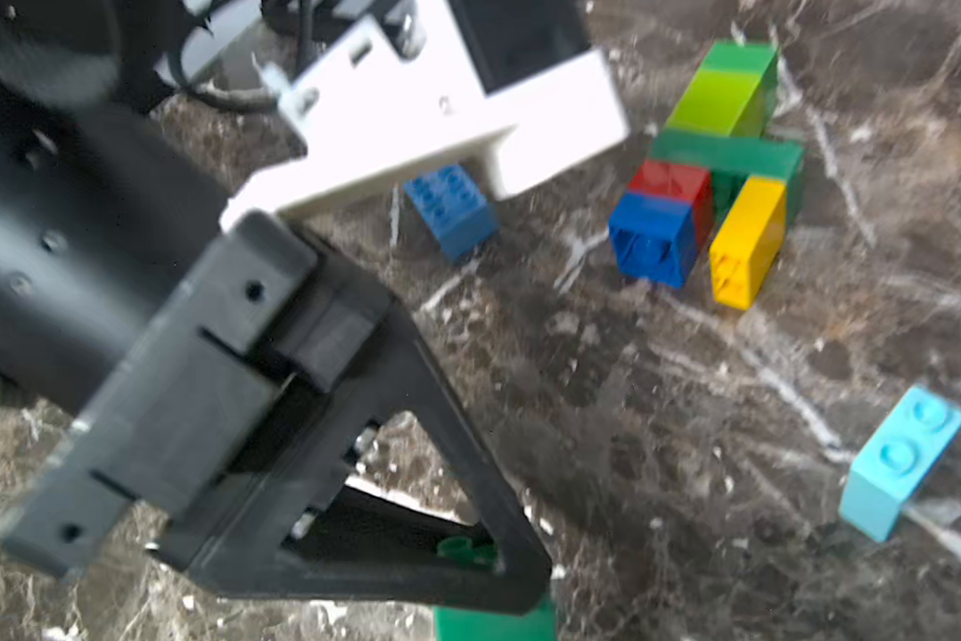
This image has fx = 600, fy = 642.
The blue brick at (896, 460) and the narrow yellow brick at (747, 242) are 0.095 meters apart.
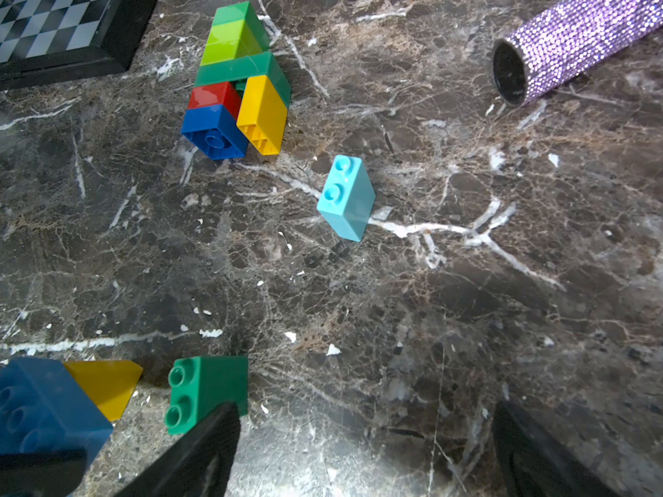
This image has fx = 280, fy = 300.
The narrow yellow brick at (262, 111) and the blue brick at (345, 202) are 0.103 meters apart.
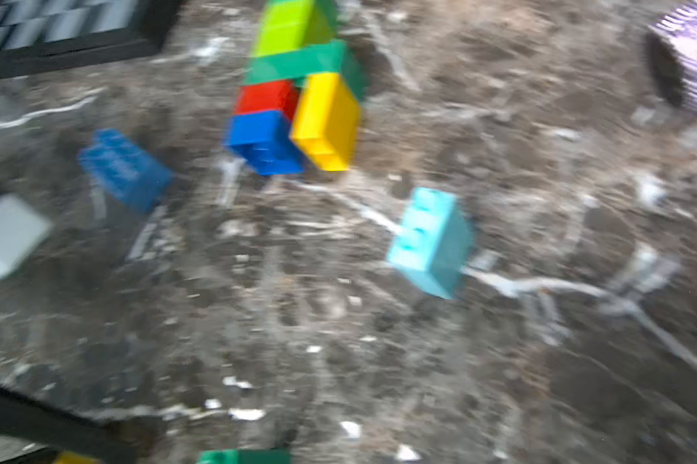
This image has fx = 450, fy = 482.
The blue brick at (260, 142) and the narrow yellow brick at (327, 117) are 0.041 meters apart.
